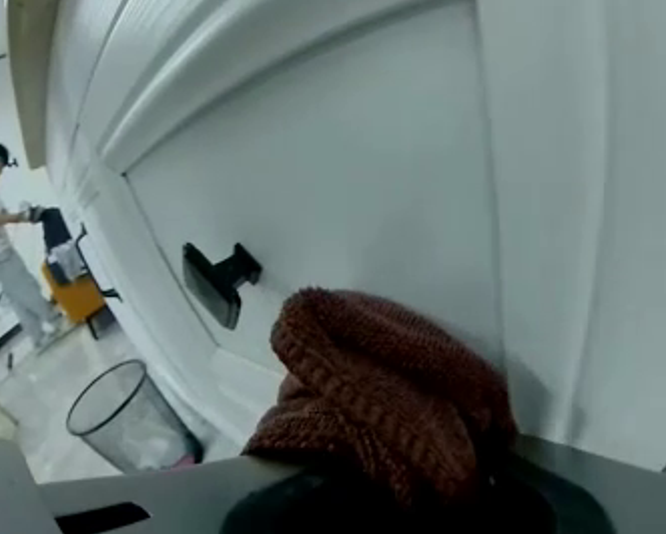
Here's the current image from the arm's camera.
the depth at the point at column 348, row 272? (in cm)
8.3 centimetres
What's the range from the camera to the point at column 211, row 294? (in cm)
9.8 centimetres
Depth of the dark red knitted cloth at column 384, row 390 from the viewer? (in cm)
8.1 centimetres
